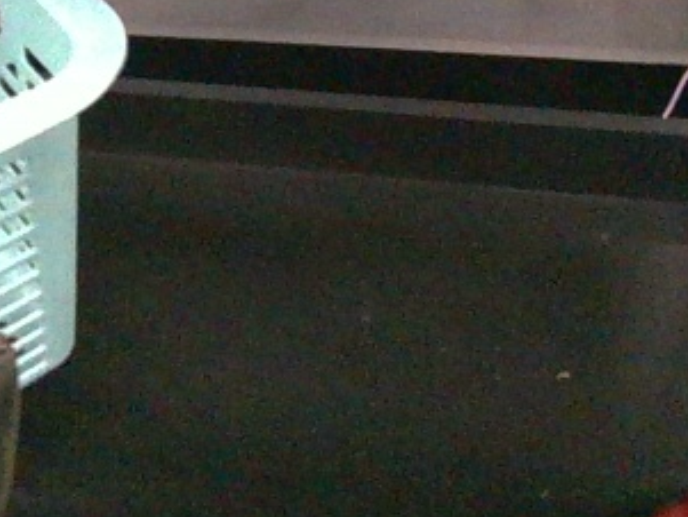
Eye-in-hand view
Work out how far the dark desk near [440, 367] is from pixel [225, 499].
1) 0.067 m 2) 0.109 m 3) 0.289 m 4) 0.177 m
4
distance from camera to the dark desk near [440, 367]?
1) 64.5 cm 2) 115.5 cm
1
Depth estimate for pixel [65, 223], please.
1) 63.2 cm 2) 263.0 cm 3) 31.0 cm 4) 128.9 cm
3
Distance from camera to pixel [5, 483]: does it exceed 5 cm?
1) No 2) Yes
2
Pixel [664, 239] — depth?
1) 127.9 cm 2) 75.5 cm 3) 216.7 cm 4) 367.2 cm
2
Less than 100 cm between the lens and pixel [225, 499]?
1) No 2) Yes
2
